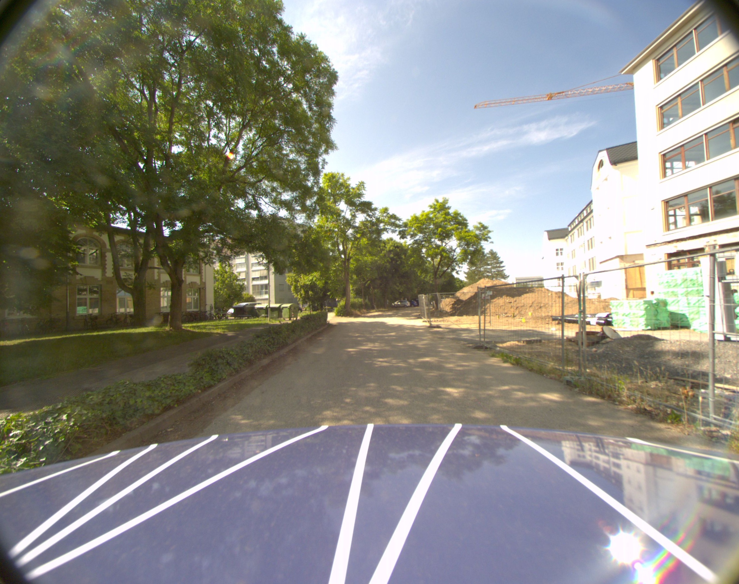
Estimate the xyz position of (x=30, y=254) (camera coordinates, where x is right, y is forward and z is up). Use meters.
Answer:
(-12.07, 9.20, 1.43)

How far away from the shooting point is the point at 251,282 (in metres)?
55.5

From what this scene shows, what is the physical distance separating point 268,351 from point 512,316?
18.0m

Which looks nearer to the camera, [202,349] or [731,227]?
[202,349]

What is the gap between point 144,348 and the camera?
8.92 metres

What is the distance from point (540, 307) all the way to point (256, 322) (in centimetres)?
2120

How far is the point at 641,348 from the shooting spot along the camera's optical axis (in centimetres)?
634

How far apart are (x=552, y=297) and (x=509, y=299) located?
2920mm

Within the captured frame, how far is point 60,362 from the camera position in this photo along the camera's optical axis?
7025 millimetres

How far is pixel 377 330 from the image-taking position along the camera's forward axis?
15014 millimetres

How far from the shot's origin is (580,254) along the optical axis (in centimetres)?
5914

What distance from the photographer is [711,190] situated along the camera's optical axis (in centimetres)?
1841

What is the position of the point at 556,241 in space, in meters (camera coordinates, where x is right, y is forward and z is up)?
(50.63, 70.81, 14.53)

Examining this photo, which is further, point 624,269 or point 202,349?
point 624,269

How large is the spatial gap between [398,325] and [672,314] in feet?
43.0

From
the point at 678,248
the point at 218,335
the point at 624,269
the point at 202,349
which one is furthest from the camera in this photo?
the point at 624,269

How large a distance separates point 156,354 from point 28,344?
25.9 feet

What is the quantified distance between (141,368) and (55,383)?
4.52 ft

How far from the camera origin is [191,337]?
11.1 m

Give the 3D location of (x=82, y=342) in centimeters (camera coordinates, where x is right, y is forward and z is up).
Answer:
(-1151, 1037, -192)

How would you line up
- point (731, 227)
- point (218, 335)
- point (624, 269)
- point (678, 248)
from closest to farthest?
point (218, 335) → point (731, 227) → point (678, 248) → point (624, 269)

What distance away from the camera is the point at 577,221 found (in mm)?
61534

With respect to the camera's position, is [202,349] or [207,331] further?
[207,331]
